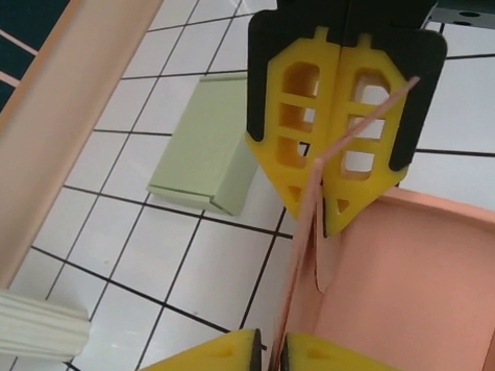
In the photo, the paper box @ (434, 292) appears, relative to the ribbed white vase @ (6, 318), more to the right.
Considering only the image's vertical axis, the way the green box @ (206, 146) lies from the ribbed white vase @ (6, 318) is up.
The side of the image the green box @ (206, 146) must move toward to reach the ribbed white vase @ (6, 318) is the left.
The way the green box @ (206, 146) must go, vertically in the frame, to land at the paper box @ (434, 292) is down.
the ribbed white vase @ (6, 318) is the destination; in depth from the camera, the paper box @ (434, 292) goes farther
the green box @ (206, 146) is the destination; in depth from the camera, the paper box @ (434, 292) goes farther
